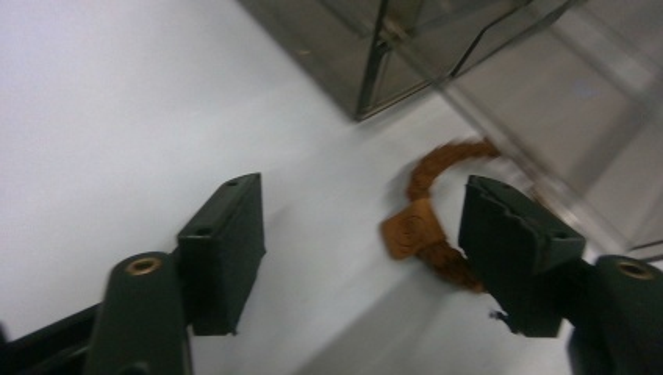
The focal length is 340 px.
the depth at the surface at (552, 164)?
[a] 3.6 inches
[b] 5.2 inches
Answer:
[b]
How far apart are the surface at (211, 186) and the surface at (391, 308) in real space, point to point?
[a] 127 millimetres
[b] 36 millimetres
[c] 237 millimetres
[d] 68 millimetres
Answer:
[d]
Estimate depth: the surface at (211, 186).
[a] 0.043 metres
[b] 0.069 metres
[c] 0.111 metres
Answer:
[c]
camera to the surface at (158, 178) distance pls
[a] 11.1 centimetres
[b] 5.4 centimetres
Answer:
[a]
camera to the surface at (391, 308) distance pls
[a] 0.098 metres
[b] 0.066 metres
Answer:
[a]
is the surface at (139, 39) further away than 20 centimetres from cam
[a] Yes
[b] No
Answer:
[b]
